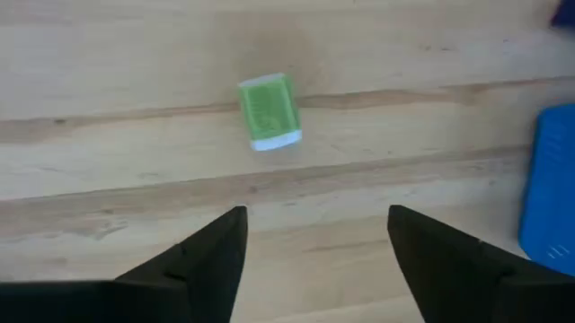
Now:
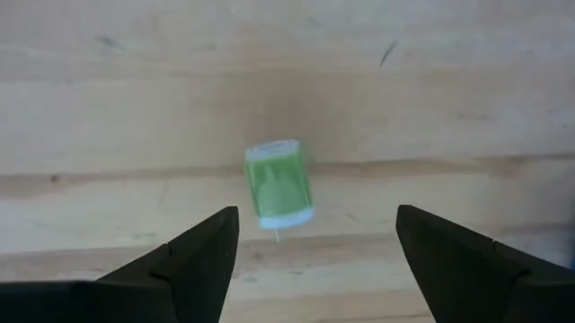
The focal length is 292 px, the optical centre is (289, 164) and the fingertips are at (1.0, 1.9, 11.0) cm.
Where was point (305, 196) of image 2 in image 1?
[293, 119]
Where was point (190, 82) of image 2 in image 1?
[181, 22]
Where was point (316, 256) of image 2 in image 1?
[307, 186]
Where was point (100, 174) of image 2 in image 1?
[102, 115]
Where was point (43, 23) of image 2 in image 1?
out of view
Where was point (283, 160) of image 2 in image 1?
[272, 85]
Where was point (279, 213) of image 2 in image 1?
[271, 135]
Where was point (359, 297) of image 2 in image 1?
[348, 225]
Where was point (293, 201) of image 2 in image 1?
[283, 123]
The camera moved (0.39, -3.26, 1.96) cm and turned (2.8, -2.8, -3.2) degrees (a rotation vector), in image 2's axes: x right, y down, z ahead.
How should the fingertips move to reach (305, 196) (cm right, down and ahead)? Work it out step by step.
Match in image 1: (293, 119)
Lens distortion: small
Without the rotation = (293, 119) rotated by (-2.8, 2.8, 3.2) degrees = (309, 134)
Parallax in y = 134 − 196 = -62 px
Pixels from centre = 134 − 164 = -30 px
Depth = (focal length × move down − pixels from centre × move ahead) / parallax = (292 × (-3.26) − (-30) × 1.96) / (-62) = (-951.92 − (-58.8)) / (-62) = -893.12 / (-62) = 14.4 cm
Right of the camera = (x − centre x) × depth / focal length = (305 − 289) × 14.4 / 292 = 0.8 cm
Down from the camera = (y − centre y) × depth / focal length = (196 − 164) × 14.4 / 292 = 1.6 cm
Offset = (right, down, depth) − fingertips = (0.8, 1.6, 14.4) − (1.0, 1.9, 11.0) = (-0.2, -0.3, 3.4) cm
Between the fingers? no
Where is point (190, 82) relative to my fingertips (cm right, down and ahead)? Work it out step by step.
Match in image 1: (181, 22)
Lens distortion: small
Without the rotation = (181, 22) rotated by (-2.8, 2.8, 3.2) degrees = (206, 36)
Parallax in y = 36 − 82 = -46 px
Pixels from centre = 36 − 164 = -128 px
Depth = (focal length × move down − pixels from centre × move ahead) / parallax = (292 × (-3.26) − (-128) × 1.96) / (-46) = (-951.92 − (-250.88)) / (-46) = -701.04 / (-46) = 15.2 cm
Right of the camera = (x − centre x) × depth / focal length = (190 − 289) × 15.2 / 292 = -5.2 cm
Down from the camera = (y − centre y) × depth / focal length = (82 − 164) × 15.2 / 292 = -4.3 cm
Offset = (right, down, depth) − fingertips = (-5.2, -4.3, 15.2) − (1.0, 1.9, 11.0) = (-6.2, -6.2, 4.2) cm
Between the fingers? no
